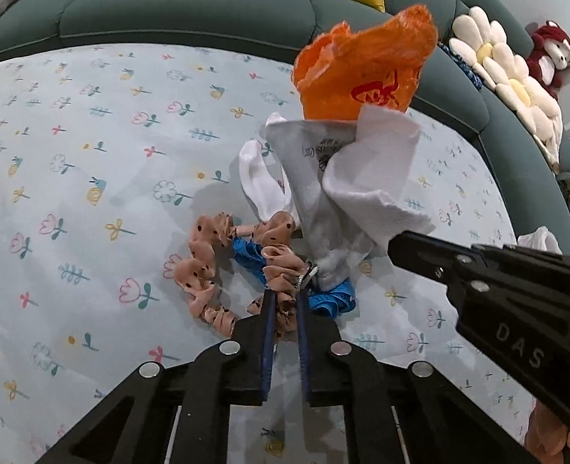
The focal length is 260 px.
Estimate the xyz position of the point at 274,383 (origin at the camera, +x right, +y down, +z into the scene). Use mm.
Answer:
(-6, 88, 135)

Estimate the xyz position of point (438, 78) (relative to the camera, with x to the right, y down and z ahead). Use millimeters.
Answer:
(465, -461, 600)

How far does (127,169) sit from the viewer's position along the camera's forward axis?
0.156 metres

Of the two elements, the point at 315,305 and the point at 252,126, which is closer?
the point at 315,305

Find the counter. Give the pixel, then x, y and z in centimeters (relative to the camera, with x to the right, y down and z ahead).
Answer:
(70, 163), at (-15.9, -4.9, 14.2)

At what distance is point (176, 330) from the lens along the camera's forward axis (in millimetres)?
131

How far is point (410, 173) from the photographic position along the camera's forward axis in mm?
245

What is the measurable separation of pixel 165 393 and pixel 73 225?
13.1 centimetres

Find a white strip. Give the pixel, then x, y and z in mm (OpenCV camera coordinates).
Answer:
(259,186), at (-18, -32, 183)

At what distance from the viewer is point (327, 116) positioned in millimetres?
140

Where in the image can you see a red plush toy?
[550,52]

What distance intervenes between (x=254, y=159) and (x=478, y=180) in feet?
1.065

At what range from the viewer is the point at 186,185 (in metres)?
0.167

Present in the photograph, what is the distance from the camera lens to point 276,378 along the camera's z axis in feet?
0.448

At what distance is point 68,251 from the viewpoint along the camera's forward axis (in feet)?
0.403

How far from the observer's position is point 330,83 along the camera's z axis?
0.120 meters

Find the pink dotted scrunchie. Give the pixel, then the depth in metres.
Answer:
(216, 275), 0.150 metres

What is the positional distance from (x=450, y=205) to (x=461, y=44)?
1.183m

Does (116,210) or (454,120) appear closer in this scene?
(116,210)

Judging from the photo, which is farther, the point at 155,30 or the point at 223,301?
the point at 155,30

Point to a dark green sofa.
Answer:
(182, 9)

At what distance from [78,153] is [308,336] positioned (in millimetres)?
198

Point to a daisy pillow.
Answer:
(503, 86)
